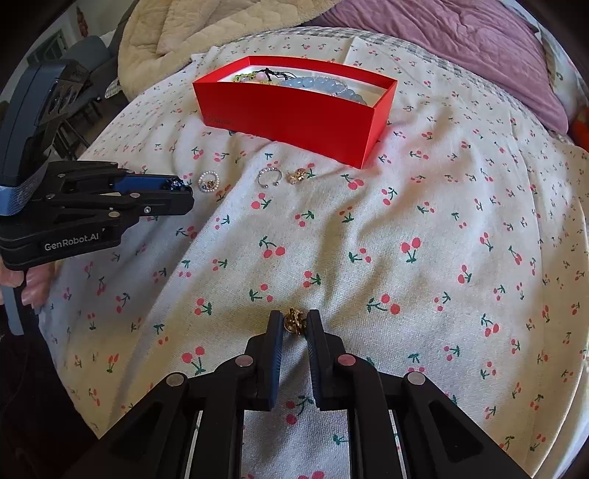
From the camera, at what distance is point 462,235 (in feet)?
0.424

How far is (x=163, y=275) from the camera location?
5.32 inches

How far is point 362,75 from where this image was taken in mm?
160

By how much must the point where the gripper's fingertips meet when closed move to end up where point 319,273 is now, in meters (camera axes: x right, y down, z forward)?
(0.013, -0.028, 0.001)

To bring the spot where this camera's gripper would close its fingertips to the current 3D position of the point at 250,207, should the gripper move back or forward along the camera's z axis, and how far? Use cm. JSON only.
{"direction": "forward", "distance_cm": 2.7}

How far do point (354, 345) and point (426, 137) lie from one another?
209mm

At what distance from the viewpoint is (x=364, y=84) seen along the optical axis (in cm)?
16.3

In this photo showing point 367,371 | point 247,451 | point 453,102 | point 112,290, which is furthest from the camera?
point 453,102

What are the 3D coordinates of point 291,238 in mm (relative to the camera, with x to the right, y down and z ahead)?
(-3, -13, 142)

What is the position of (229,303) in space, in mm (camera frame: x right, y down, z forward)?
(-38, 25, 125)

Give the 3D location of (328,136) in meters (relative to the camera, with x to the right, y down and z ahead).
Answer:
(0.025, -0.093, 0.153)

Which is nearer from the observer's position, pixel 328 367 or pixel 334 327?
pixel 328 367

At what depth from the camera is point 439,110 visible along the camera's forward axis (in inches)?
7.44

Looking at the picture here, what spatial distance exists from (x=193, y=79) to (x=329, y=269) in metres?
0.491

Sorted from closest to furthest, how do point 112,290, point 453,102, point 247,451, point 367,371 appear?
1. point 367,371
2. point 247,451
3. point 112,290
4. point 453,102

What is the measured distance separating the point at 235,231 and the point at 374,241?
90 millimetres

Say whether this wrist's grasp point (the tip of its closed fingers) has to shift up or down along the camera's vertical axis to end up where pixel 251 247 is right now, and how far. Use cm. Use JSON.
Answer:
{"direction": "up", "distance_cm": 4.4}

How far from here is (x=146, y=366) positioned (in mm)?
106

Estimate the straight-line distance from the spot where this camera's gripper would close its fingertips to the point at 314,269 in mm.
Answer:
32

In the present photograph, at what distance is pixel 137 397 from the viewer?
0.096 metres

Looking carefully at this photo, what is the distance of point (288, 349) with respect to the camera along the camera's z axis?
113mm

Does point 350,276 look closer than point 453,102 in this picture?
Yes

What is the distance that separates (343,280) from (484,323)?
10.1 cm

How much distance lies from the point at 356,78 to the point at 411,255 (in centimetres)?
17.9

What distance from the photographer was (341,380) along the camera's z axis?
0.067 meters

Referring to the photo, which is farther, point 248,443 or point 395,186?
point 395,186

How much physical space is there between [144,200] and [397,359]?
0.171 meters
